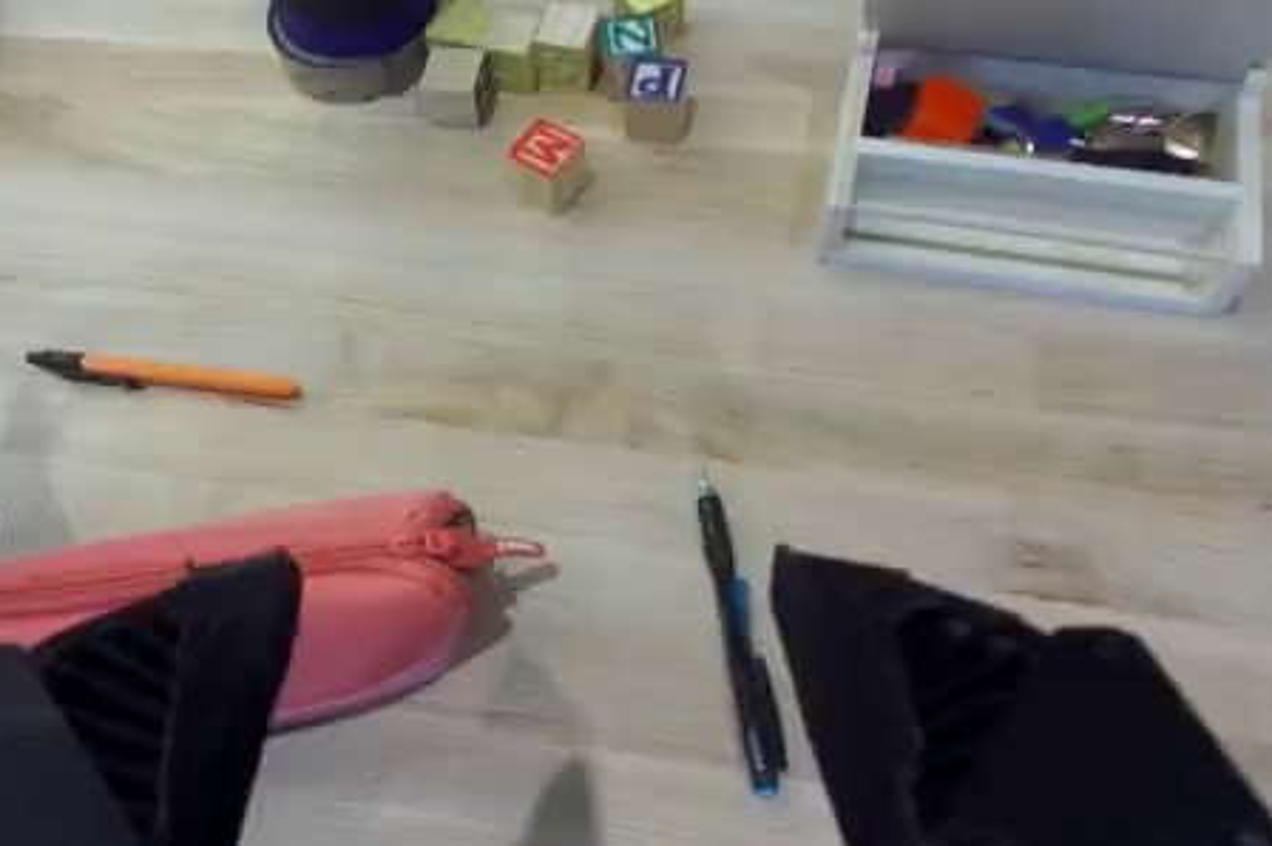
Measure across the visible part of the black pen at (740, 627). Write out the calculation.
Real size ~ 13.1 cm
Opposite edges: (715, 490), (772, 794)
Size in pixels = sqrt((772 - 715)**2 + (794 - 490)**2) = 309 px
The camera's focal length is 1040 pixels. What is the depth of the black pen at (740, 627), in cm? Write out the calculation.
Depth = focal length * real size / size in pixels = 1040 * 13.1 / 309 = 44.1 cm
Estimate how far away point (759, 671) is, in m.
0.427
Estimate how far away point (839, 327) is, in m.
0.497
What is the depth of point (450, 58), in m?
0.555
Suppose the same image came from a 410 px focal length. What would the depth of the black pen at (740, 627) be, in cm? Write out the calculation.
Depth = focal length * real size / size in pixels = 410 * 13.1 / 309 = 17.4 cm
